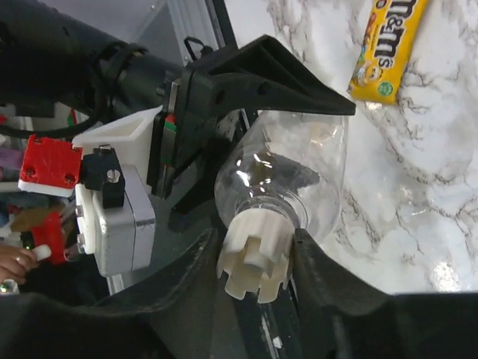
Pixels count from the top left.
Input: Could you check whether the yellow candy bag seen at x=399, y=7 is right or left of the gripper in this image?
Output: Right.
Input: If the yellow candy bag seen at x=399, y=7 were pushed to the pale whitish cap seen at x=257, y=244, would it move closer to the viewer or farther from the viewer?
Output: Closer.
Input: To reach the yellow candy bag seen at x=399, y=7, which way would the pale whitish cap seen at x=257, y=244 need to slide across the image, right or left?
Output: Right.
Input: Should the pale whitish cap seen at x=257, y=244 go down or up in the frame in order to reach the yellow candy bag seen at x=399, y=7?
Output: Up.
